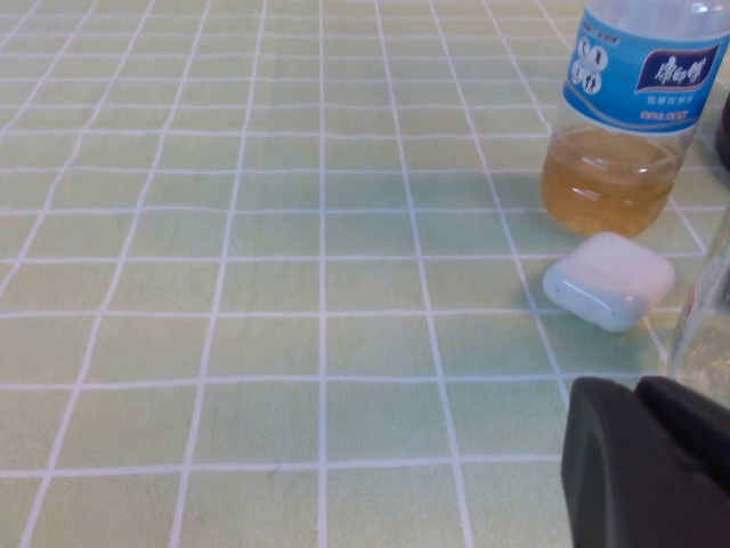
Operator: What depth would a depth sensor at the camera report for the small white rounded case at (x=610, y=280)?
Robot: ~301 millimetres
Operator: Am I right that pixel (x=507, y=516) is closer to the camera than pixel (x=552, y=344), or not? Answer yes or no.
Robot: yes
Operator: What's farther from the viewpoint: pixel (x=137, y=444) or pixel (x=528, y=209)?
Robot: pixel (x=528, y=209)
Operator: How much is the distance from the small white rounded case at (x=610, y=280) to pixel (x=186, y=277)?
Robot: ~192 millimetres
Operator: How far away from the viewer does pixel (x=501, y=238) sit?
Robot: ~354 millimetres
Operator: Estimate how far from the lens pixel (x=186, y=277) is.
Robot: ~325 millimetres
Operator: Find the depth of pixel (x=384, y=279).
Robot: ~328 millimetres
